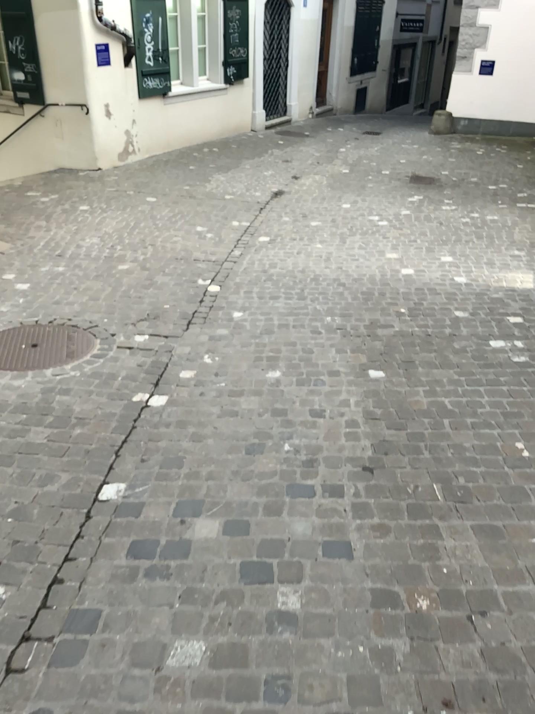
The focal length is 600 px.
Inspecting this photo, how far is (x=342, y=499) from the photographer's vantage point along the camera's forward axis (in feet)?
7.56

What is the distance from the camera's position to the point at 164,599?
1855 mm

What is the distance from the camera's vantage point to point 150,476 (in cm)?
247

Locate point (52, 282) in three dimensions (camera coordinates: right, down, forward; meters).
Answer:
(-1.70, -0.54, 4.75)

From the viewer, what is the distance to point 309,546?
2064mm

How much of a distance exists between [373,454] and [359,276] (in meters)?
2.51

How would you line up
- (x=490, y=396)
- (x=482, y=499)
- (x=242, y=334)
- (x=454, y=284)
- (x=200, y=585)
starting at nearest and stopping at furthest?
(x=200, y=585) < (x=482, y=499) < (x=490, y=396) < (x=242, y=334) < (x=454, y=284)

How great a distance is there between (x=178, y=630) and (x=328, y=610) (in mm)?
451

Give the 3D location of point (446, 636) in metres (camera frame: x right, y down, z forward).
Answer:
(0.51, 0.82, 1.71)

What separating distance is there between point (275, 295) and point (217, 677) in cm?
317

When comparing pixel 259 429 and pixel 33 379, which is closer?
pixel 259 429

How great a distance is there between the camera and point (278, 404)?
119 inches

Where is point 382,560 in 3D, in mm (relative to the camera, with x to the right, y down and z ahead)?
(385, 706, 1993)

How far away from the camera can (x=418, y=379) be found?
325 centimetres

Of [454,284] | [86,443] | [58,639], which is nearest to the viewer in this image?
[58,639]

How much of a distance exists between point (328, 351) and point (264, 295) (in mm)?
1045

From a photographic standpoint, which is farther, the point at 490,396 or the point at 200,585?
the point at 490,396

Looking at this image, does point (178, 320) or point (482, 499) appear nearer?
point (482, 499)

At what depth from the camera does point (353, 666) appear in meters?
1.62

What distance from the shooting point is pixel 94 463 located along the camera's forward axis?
255cm

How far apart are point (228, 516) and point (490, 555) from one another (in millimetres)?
926

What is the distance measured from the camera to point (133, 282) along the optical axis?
15.6 ft

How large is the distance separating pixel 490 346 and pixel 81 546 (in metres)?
2.63
